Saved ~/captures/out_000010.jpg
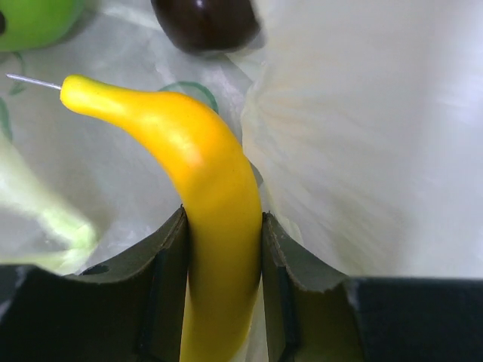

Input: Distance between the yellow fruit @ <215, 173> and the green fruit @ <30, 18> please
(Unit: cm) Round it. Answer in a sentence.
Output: A straight line from the yellow fruit @ <215, 173> to the green fruit @ <30, 18> would be 15 centimeters long.
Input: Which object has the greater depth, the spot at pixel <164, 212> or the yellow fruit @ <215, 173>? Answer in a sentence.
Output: Of the spot at pixel <164, 212> and the yellow fruit @ <215, 173>, the one sitting further away is the spot at pixel <164, 212>.
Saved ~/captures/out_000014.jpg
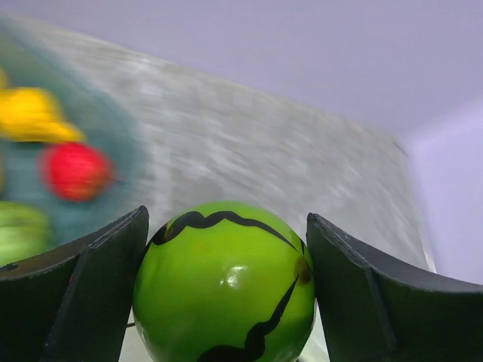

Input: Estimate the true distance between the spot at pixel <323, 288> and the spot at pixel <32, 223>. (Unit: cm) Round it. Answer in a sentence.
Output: Going straight from the spot at pixel <323, 288> to the spot at pixel <32, 223> covers 29 centimeters.
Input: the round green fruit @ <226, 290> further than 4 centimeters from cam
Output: yep
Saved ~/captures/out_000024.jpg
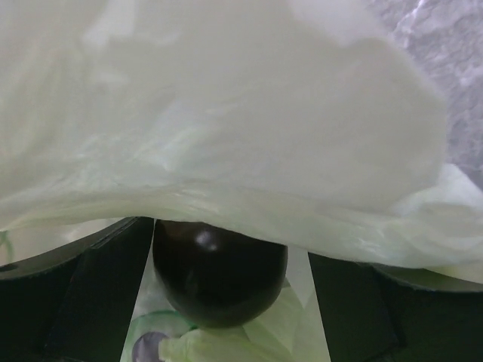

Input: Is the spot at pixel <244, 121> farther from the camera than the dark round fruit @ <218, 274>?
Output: yep
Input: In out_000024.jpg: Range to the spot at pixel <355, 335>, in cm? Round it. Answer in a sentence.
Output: The z-distance from the camera to the spot at pixel <355, 335> is 8 centimeters.
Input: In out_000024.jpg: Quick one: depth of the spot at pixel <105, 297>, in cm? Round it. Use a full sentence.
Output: The distance between the camera and the spot at pixel <105, 297> comes out to 10 centimeters.
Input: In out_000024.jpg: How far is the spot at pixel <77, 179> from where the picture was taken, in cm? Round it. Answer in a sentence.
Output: The camera sees the spot at pixel <77, 179> at a depth of 16 centimeters.
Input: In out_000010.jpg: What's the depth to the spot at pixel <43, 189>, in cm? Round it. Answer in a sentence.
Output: The camera sees the spot at pixel <43, 189> at a depth of 18 centimeters.
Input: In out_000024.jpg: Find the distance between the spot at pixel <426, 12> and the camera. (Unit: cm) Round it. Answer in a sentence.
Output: The spot at pixel <426, 12> appears at a camera distance of 23 centimeters.
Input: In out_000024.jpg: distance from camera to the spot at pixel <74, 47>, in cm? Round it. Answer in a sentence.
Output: The spot at pixel <74, 47> lies at roughly 18 centimeters from the camera.
